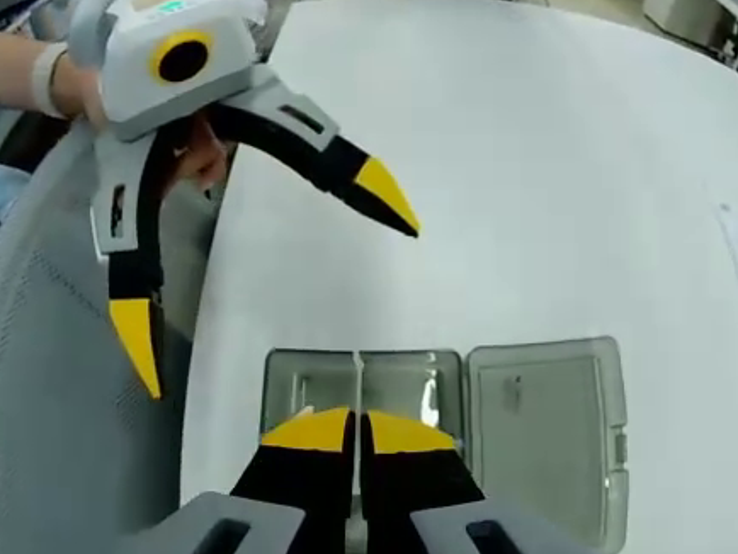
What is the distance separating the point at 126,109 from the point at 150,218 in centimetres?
5.4

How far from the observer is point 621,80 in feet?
1.256

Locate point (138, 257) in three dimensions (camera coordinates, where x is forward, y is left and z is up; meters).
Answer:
(0.136, 0.102, 0.007)

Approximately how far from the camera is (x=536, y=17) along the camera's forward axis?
464 mm

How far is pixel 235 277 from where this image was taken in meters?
0.284

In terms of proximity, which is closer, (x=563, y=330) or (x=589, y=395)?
(x=589, y=395)

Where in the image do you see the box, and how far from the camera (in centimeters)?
(308, 383), 21.4 centimeters

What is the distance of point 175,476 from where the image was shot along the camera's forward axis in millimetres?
267

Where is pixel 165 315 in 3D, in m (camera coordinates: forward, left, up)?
(0.269, 0.171, -0.035)

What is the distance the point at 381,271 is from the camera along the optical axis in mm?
279

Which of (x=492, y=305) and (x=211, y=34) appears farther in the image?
(x=492, y=305)

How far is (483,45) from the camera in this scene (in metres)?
0.416

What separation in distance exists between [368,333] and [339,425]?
0.518 ft

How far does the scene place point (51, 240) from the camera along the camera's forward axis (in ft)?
0.605

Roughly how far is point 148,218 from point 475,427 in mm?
211

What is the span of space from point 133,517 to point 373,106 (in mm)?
481

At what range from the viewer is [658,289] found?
0.826 ft

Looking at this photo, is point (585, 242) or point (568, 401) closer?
point (568, 401)
